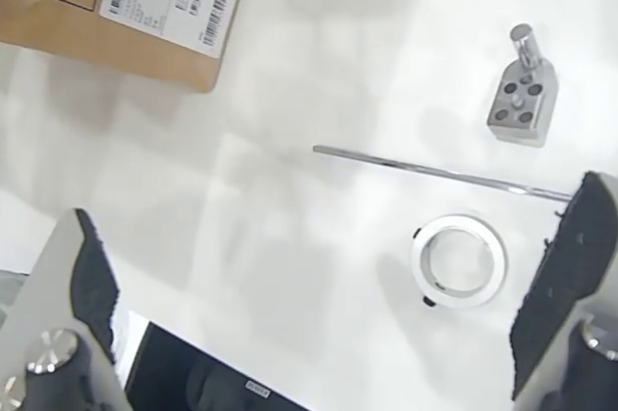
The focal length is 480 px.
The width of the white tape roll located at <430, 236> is 5.1 cm.
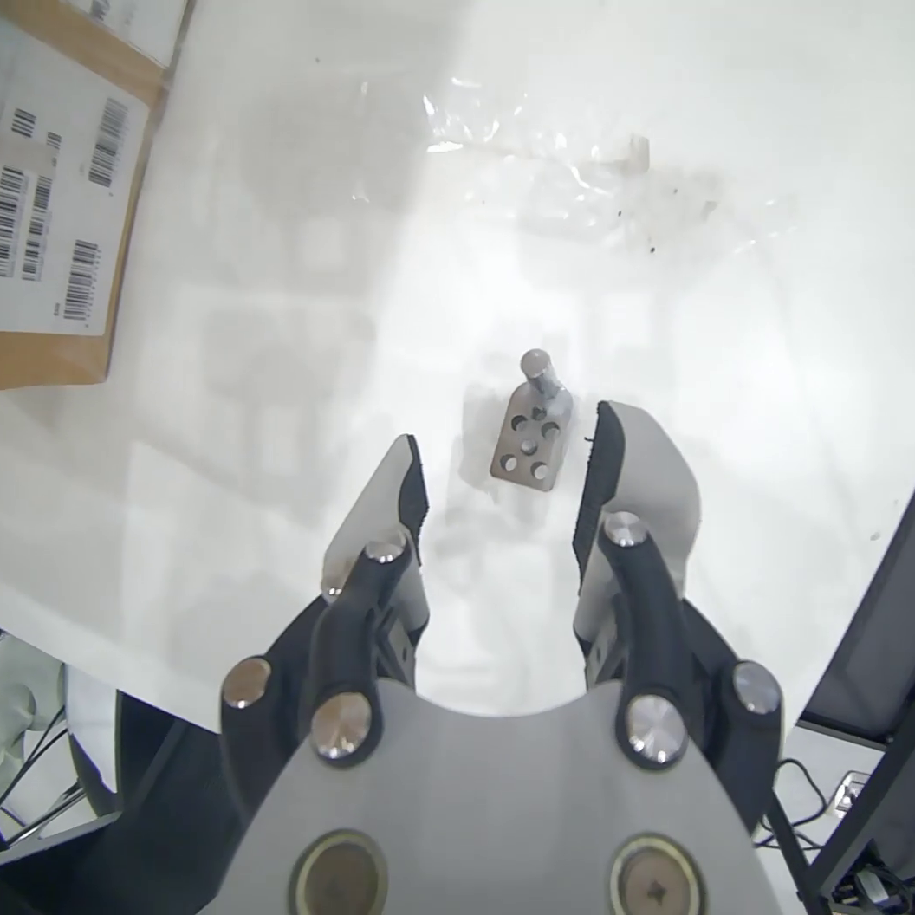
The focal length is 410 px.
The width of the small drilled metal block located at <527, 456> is 2.4 cm.
